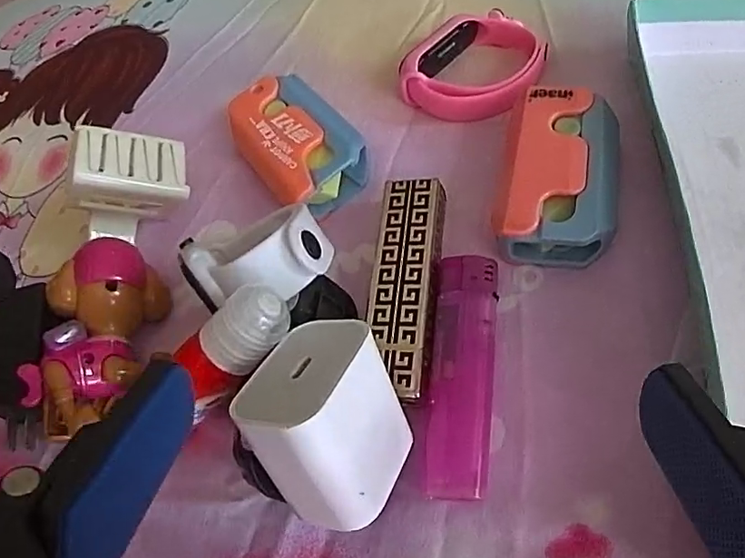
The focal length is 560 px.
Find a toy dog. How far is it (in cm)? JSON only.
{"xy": [107, 286], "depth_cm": 18.1}
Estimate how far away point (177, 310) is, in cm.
20.5
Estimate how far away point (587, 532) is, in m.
0.133
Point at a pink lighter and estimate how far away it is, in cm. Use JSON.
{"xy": [465, 343], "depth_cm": 16.9}
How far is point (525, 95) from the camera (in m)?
0.211
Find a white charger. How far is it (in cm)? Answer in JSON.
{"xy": [318, 413], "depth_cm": 11.7}
